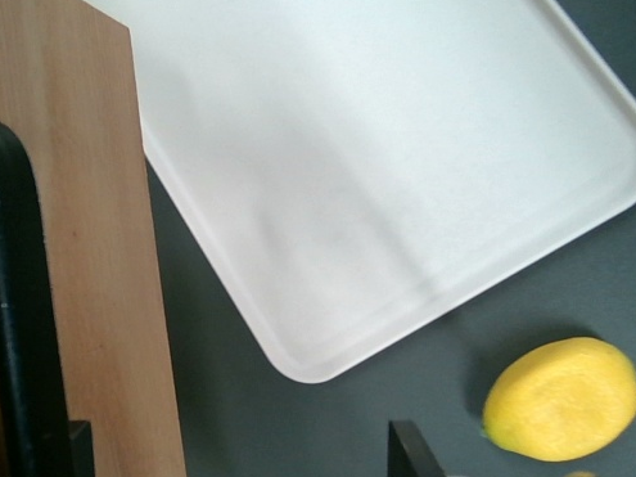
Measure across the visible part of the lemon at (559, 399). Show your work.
Actual span ≈ 6.1 cm
Endpoints: (546, 345), (574, 457)
Span in pixels = sqrt((574 - 546)^2 + (457 - 345)^2) = 115 px
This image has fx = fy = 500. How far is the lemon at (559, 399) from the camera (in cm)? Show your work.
Depth = focal length * actual span / span in pixels = 500 * 6.1 / 115 = 26.5 cm
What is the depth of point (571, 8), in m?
0.281
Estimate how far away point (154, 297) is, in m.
0.213
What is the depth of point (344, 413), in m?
0.352
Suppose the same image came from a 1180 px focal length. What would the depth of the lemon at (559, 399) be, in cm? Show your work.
Depth = focal length * actual span / span in pixels = 1180 * 6.1 / 115 = 62.6 cm
